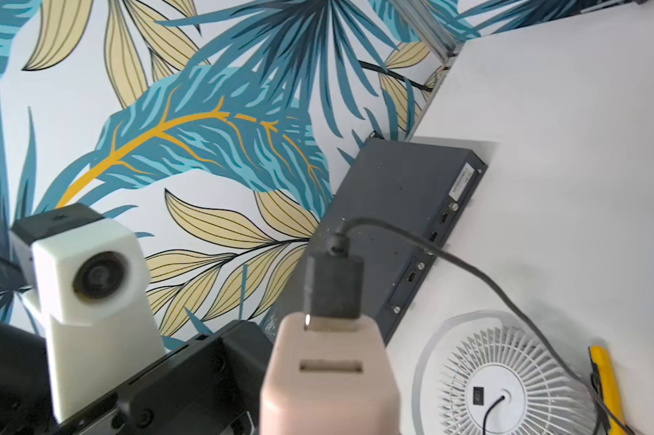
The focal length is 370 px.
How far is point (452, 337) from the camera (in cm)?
39.1
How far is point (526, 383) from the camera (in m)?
0.318
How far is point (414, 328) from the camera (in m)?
0.518
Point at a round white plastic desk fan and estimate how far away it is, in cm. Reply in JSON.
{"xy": [496, 400], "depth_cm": 32.6}
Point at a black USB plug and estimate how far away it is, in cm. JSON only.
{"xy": [334, 286], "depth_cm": 8.7}
